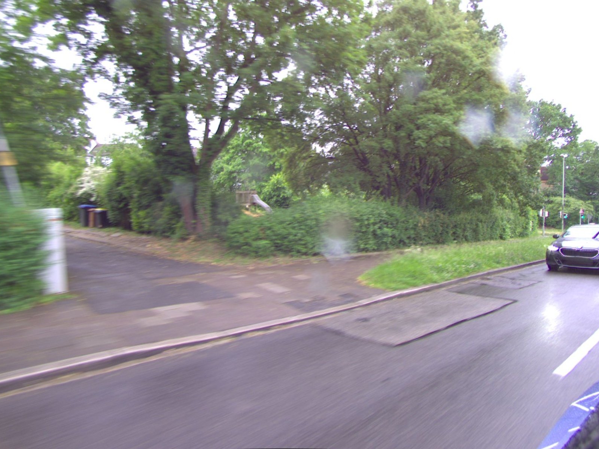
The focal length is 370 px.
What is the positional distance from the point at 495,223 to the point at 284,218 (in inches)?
747

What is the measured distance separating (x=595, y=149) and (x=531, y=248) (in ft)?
266

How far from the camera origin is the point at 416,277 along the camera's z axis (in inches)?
343

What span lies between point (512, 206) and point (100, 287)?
31.2 meters

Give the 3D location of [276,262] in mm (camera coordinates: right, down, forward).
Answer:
(-666, 1040, 10711)

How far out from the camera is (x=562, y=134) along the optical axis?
7066cm

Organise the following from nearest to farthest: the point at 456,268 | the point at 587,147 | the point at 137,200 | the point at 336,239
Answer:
the point at 456,268, the point at 336,239, the point at 137,200, the point at 587,147

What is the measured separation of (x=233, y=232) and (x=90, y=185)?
40.0 ft

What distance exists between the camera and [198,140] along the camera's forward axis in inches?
447

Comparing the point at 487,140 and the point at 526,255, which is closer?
the point at 526,255

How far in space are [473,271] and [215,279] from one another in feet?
22.9

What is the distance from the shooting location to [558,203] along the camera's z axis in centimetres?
5962

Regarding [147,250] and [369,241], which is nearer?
[147,250]

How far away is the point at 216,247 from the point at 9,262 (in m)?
7.24

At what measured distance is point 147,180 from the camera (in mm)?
16359

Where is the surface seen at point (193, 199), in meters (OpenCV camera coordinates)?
(-3.80, -0.84, 13.14)

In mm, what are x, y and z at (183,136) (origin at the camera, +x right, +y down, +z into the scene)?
(-4028, -2936, 12664)

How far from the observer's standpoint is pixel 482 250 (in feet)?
41.8

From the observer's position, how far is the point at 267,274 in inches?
351

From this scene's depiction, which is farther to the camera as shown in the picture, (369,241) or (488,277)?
(369,241)

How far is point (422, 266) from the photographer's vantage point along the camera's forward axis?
9.30 m

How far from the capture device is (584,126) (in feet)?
218

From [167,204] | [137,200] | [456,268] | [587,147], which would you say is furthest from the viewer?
[587,147]
